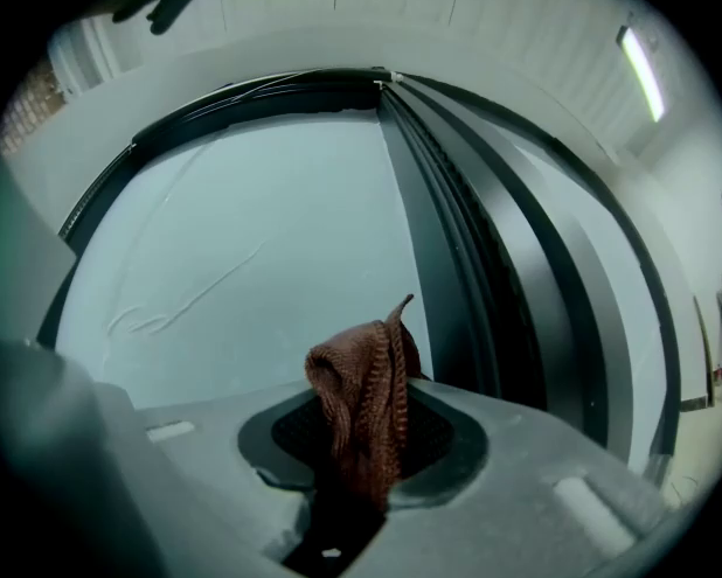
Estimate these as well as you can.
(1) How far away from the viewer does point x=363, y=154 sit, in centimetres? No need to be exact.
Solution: 24 centimetres
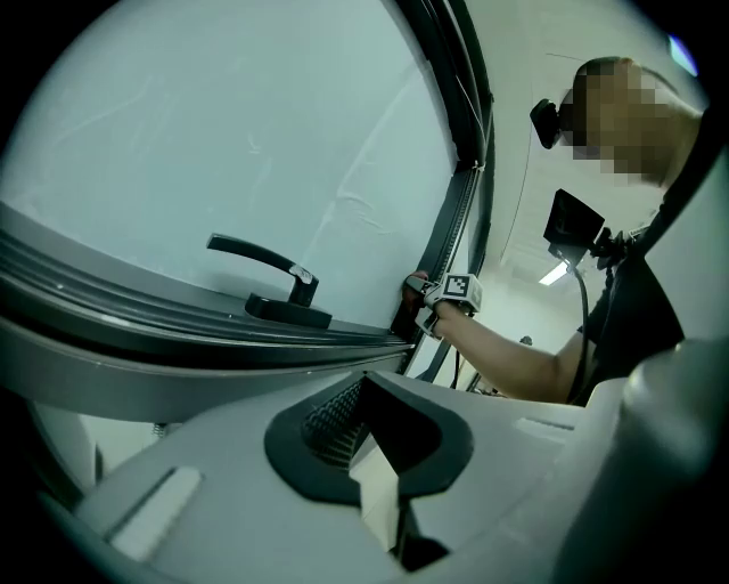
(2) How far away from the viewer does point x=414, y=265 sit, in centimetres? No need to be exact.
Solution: 53 centimetres
